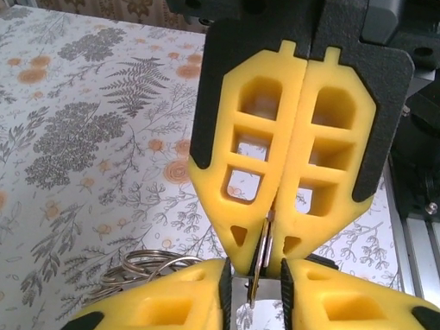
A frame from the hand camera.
Input: Required end-effector translation to the silver key blade seen at (254, 286) (m)?
Output: left 0.001; down 0.004; back 0.001
